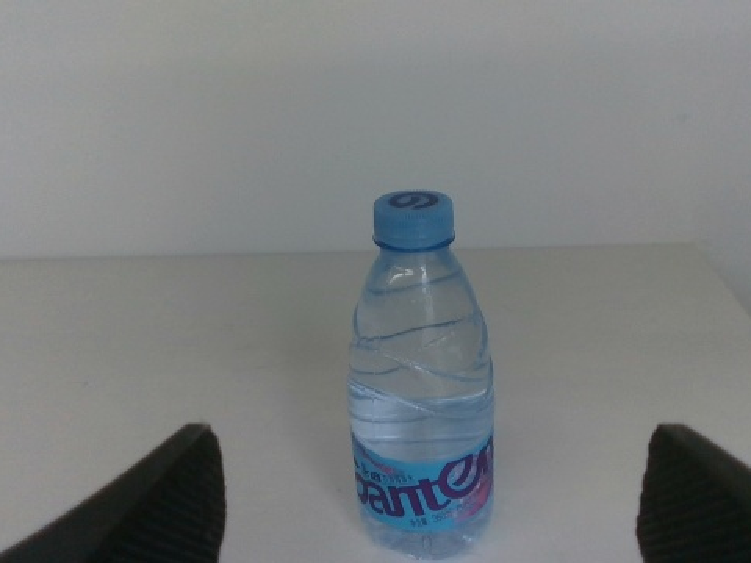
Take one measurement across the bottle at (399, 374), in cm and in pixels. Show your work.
True span ≈ 5.9 cm
Edge pixels: (349, 374), (492, 374)
Apparent span = 492 − 349 = 143 px
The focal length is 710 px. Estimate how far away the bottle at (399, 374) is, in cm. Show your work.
Distance from the camera = focal length × true span ÷ apparent span = 710 × 5.9 ÷ 143 = 29.3 cm
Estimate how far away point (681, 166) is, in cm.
59.3
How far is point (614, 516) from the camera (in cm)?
33.6
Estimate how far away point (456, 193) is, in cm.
61.5
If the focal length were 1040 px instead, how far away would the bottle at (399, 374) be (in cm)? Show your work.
Distance from the camera = focal length × true span ÷ apparent span = 1040 × 5.9 ÷ 143 = 42.9 cm
